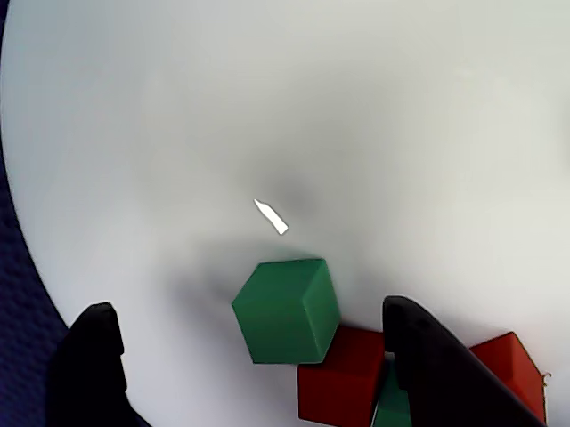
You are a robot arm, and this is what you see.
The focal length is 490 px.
How far back from the lens is the spot at pixel (199, 149)? Reply in plain English.
Depth: 12.8 cm.
How far off is the spot at pixel (346, 410) from the spot at pixel (199, 149)? Reply in plain English.
I get 8.1 cm.
Can you tell how far the spot at pixel (346, 410) is from the camera? Reply in plain English.
The depth is 12.2 cm.
Find the depth of the spot at pixel (177, 124). Reply in plain English.
I'd estimate 12.7 cm.
Given 5 cm, is the spot at pixel (329, 76) nearer the camera than that? Reply YES or NO.
NO
Estimate how far from the lens the spot at pixel (436, 205) is. Reply in plain English.
Depth: 11.6 cm.
Say the depth of the spot at pixel (222, 83). Reply in plain English.
It's roughly 11.8 cm from the lens.
